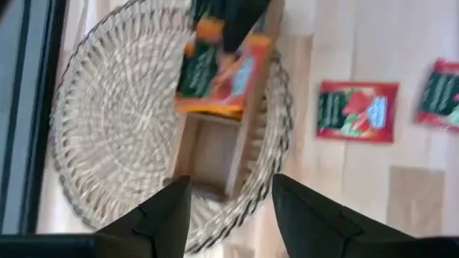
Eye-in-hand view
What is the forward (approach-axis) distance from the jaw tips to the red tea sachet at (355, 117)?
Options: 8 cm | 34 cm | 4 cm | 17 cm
17 cm
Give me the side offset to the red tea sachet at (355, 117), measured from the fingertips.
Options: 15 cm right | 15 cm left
15 cm right
